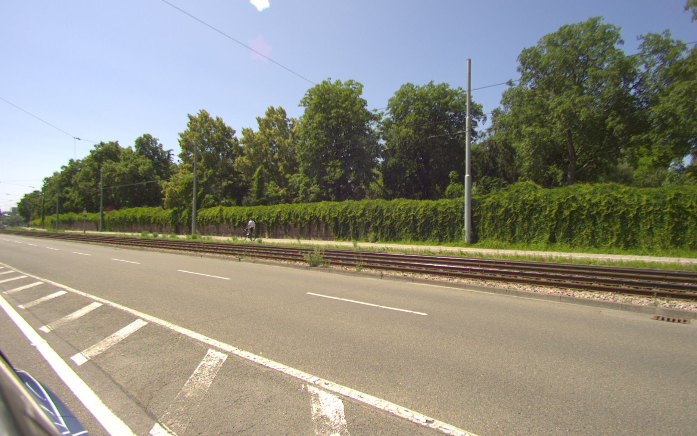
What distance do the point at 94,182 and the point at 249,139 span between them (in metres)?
44.9

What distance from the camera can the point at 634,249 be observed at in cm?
1656

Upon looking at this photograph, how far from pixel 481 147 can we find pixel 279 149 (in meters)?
22.8

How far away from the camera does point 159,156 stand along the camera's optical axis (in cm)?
7394

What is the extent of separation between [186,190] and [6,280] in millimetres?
34537

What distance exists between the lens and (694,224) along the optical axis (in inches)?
602

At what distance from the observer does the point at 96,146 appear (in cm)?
7169

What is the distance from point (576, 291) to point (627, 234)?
1107 centimetres

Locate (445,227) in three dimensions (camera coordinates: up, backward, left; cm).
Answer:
(-57, -2237, -583)

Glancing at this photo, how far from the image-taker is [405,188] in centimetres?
3766

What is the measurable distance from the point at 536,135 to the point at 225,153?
1442 inches

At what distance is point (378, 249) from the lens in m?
20.1

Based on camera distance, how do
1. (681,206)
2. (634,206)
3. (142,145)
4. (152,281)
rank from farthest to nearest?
(142,145)
(634,206)
(681,206)
(152,281)

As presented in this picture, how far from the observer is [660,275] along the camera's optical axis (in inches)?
447

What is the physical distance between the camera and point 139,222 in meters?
51.5

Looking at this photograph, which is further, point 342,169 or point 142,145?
point 142,145

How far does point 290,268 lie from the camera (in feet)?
42.2

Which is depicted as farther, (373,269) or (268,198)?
(268,198)

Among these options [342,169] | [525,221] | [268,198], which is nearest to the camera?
[525,221]

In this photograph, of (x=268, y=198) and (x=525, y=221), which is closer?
(x=525, y=221)

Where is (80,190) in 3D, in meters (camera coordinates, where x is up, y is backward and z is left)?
(5.59, -77.11, 56.00)

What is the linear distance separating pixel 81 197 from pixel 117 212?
24.8 m

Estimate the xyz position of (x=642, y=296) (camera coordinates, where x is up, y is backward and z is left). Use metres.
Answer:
(-1.59, -7.90, -6.18)
